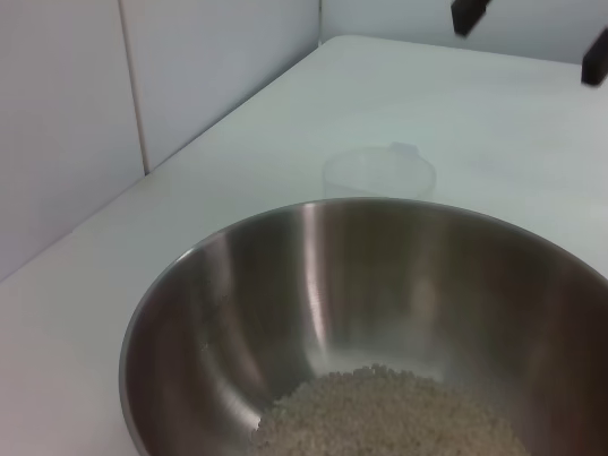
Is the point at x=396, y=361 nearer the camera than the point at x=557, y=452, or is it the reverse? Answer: the point at x=557, y=452
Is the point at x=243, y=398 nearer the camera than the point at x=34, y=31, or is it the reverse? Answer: the point at x=243, y=398
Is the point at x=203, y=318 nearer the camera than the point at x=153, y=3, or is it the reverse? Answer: the point at x=203, y=318
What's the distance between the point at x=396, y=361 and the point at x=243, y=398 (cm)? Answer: 8.8 cm
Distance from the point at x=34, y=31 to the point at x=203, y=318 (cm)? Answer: 22.6 cm
